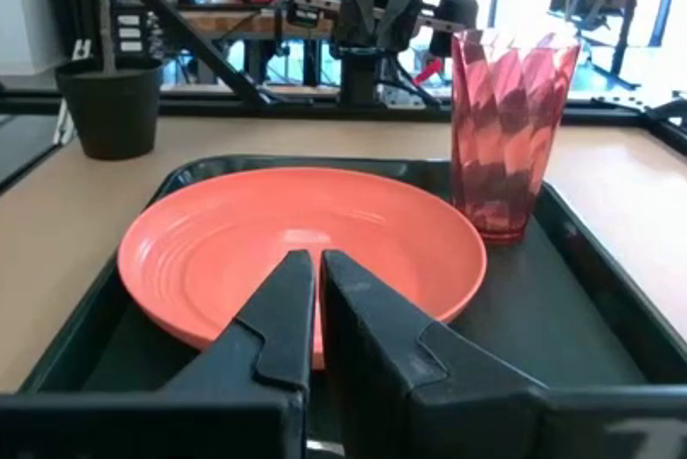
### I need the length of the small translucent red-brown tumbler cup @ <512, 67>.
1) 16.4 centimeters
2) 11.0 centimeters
1

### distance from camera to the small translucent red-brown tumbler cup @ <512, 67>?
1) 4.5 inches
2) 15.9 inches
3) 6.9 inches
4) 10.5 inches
2

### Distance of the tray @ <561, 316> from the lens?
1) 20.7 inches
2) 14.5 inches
2

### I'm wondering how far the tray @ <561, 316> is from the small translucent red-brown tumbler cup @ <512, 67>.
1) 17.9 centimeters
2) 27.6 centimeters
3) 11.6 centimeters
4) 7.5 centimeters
1

